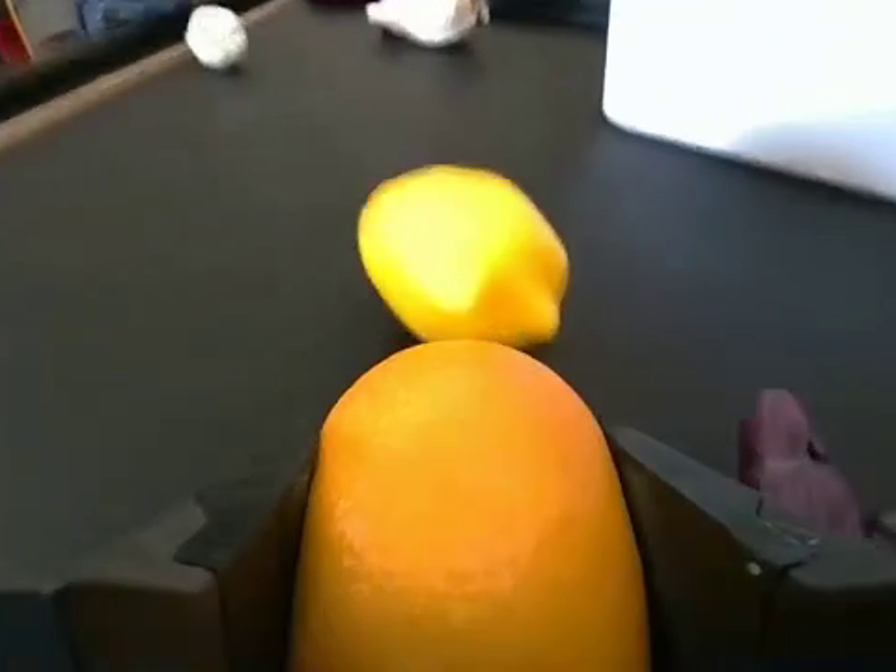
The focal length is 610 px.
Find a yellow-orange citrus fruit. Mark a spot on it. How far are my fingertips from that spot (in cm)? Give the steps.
Where the fingertips would meet: pixel (459, 447), depth ≈ 11.0 cm
Yellow-orange citrus fruit: pixel (469, 572), depth ≈ 7.2 cm
Ahead = object depth - fingertip depth = 7.2 - 11.0 = -3.8 cm
Right of the fingertips ≈ -0.2 cm
Down from the fingertips ≈ 0.8 cm
Distance = √(ahead² + right² + down²) = √((-3.8)² + (-0.2)² + 0.8²) = 3.9 cm
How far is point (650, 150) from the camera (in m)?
0.275
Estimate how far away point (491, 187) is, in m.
0.163
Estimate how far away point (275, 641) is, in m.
0.075
